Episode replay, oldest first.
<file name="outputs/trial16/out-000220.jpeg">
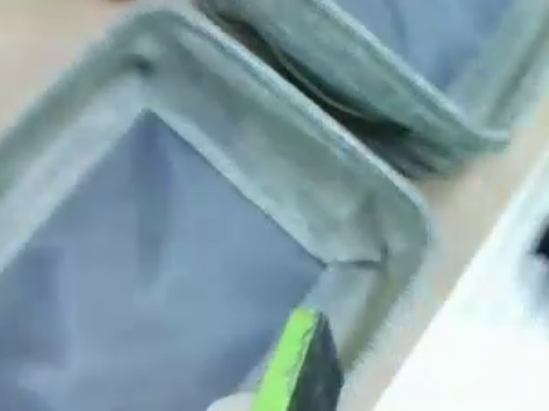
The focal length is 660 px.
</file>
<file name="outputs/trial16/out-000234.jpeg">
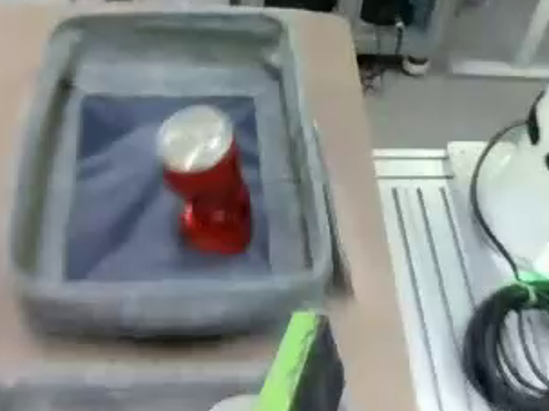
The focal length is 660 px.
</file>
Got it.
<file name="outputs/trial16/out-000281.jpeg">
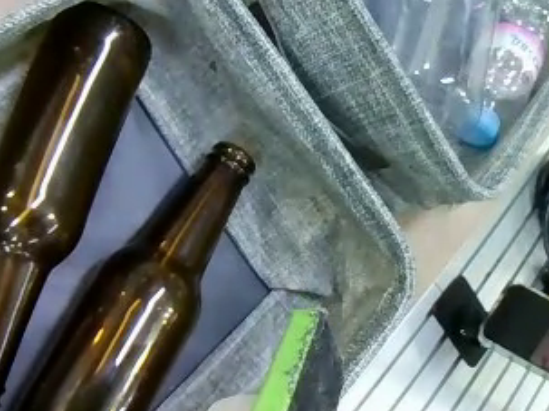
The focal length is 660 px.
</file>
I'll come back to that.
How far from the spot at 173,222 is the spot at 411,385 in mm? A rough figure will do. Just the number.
368
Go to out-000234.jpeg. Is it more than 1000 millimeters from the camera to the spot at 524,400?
no
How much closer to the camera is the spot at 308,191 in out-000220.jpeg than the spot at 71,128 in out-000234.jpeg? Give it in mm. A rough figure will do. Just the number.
148
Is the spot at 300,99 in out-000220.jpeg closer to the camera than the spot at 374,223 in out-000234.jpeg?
yes
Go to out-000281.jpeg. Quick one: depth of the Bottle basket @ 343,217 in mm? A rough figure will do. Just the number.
366
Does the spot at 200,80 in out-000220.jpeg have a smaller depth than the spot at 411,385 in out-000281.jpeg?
yes
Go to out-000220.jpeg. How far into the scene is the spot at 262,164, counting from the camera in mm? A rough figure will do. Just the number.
419
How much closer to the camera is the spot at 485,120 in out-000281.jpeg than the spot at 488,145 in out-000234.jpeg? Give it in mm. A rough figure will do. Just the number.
335
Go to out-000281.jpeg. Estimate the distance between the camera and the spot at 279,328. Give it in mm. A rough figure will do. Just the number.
375
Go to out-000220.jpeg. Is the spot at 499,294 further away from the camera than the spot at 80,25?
yes
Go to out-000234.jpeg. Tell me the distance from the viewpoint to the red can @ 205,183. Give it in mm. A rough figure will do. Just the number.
428
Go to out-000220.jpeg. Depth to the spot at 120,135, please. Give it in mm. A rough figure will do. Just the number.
411
